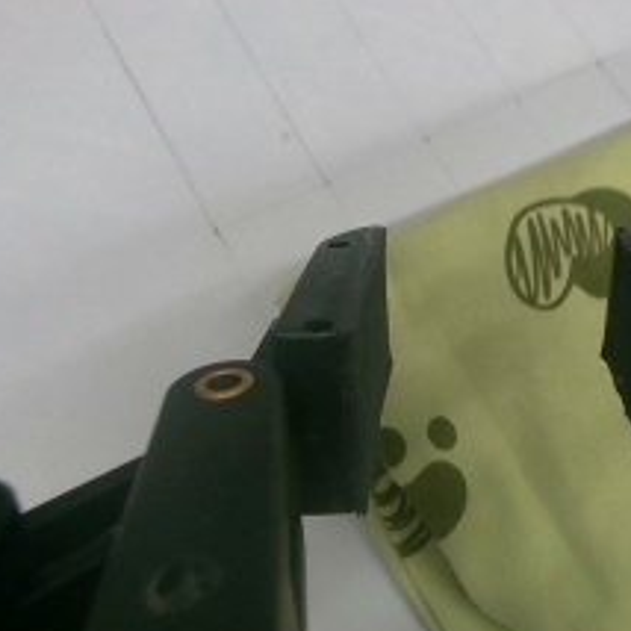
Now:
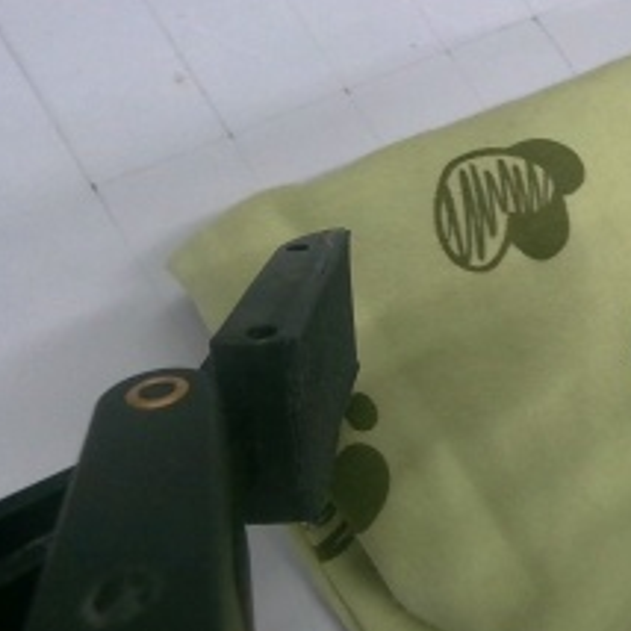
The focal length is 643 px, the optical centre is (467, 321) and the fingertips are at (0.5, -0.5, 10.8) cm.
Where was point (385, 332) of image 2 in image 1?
[461, 362]
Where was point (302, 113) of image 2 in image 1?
[387, 161]
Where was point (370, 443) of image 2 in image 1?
[450, 461]
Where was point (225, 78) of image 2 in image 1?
[322, 133]
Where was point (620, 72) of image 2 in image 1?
out of view
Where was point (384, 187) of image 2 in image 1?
[461, 233]
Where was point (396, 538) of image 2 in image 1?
[472, 545]
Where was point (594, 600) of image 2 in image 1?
out of view
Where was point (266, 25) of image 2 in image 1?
[358, 85]
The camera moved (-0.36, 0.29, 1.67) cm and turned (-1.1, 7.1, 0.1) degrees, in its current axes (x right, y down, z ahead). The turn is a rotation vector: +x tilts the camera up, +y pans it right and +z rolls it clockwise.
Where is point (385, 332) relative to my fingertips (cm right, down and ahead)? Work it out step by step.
Same point in image 1: (461, 362)
Lens distortion: small, but the point shifts too little to triangulate reliably
Estimated depth ≈ 12.3 cm
Right of the camera = (x - centre x) · depth / focal length = (385 - 467) · 12.3 / 643 = -1.6 cm
Down from the camera = (y - centre y) · depth / focal length = (332 - 321) · 12.3 / 643 = 0.2 cm
From the fingertips = (right, down, depth) - fingertips = (-1.6, 0.2, 12.3) - (0.5, -0.5, 10.8) = (-2.1, 0.7, 1.5) cm
Would closing now pinch that exact spot? maybe
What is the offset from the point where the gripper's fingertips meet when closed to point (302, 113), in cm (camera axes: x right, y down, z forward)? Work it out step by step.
Same point in image 1: (387, 161)
Lens distortion: small
With the camera's turn undone = (387, 161) rotated by (1.1, -7.1, -0.1) degrees = (303, 144)
Parallax in y = 144 - 113 = 31 px
Pixels from centre = 144 - 321 = -177 px
Depth = (focal length · move down - pixels from centre · move ahead) / parallax = (643 · 0.29 - (-177) · 1.67) / 31 = (186.47 - (-295.59)) / 31 = 482.06 / 31 = 15.6 cm
Right of the camera = (x - centre x) · depth / focal length = (302 - 467) · 15.6 / 643 = -4.0 cm
Down from the camera = (y - centre y) · depth / focal length = (113 - 321) · 15.6 / 643 = -5.0 cm
From the fingertips = (right, down, depth) - fingertips = (-4.0, -5.0, 15.6) - (0.5, -0.5, 10.8) = (-4.5, -4.5, 4.8) cm
Would closing now pinch that exact spot? no
